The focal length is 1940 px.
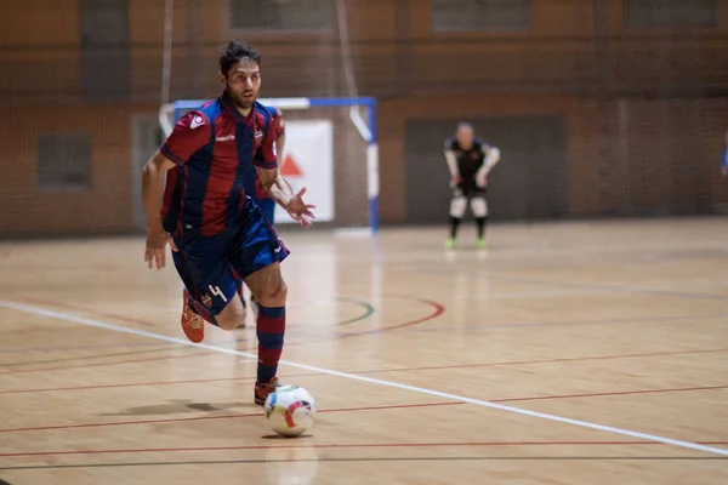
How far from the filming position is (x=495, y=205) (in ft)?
143

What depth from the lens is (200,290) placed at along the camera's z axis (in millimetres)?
10073

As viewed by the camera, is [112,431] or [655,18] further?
[655,18]

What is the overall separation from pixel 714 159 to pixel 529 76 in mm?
5253

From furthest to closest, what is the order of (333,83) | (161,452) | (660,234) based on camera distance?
(333,83)
(660,234)
(161,452)

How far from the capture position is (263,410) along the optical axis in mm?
9673

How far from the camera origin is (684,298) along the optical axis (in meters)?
17.7

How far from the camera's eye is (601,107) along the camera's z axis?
43496 mm

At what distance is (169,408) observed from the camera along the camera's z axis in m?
9.92

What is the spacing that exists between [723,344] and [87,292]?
31.3 ft

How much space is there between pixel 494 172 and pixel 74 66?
9794mm

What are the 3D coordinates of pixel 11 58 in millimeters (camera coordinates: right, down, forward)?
(-7145, -3726, 39362)

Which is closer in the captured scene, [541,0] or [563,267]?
[563,267]

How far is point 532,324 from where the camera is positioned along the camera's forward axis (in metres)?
15.2

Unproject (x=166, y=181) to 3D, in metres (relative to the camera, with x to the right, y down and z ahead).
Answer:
(-1.02, -0.32, 10.02)

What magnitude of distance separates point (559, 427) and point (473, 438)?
49 centimetres

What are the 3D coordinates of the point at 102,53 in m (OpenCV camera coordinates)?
(-5.36, -3.87, 39.84)

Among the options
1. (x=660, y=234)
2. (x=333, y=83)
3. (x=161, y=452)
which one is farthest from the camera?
(x=333, y=83)

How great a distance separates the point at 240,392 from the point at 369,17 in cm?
3133

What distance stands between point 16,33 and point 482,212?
12.4m

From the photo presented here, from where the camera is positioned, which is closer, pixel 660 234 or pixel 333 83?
pixel 660 234

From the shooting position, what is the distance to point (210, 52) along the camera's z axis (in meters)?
39.3

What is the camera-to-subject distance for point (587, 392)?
33.2ft
